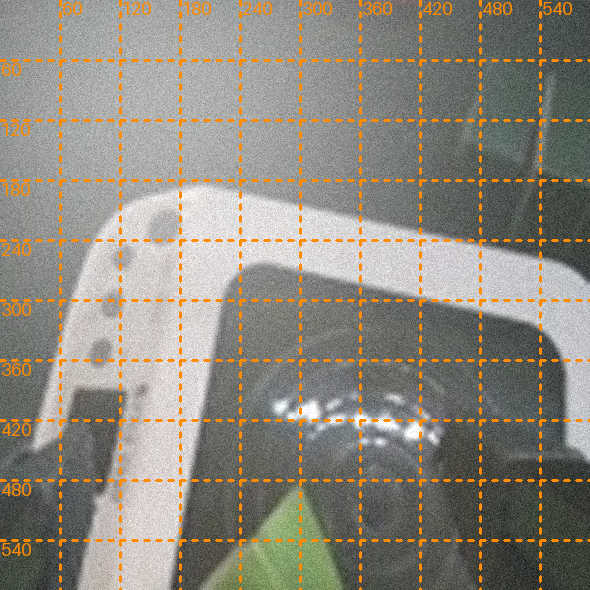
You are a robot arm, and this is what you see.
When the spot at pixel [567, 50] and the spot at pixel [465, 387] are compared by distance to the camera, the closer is the spot at pixel [465, 387].
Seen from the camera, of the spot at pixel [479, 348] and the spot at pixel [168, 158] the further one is the spot at pixel [168, 158].
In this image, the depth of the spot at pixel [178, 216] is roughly 283 millimetres.
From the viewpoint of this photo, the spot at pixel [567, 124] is 276 millimetres away.
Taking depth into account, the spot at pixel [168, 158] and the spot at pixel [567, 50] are 180 millimetres apart.
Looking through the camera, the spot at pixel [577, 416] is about 258 millimetres away.
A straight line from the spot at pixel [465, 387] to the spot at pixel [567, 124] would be 78 millimetres long.
